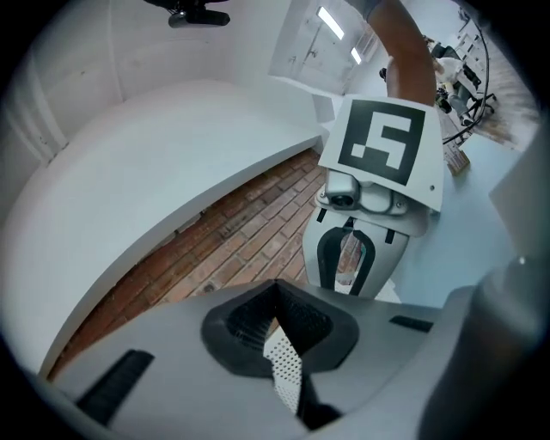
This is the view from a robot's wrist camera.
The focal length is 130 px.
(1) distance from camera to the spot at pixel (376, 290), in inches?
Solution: 3.5
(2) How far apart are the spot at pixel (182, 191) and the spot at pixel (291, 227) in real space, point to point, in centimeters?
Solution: 44.7
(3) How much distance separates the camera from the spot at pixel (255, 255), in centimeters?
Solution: 47.9
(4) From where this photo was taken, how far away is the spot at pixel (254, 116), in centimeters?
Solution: 69.4
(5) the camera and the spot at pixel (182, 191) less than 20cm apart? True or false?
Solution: False
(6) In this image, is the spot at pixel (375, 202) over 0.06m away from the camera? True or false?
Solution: True
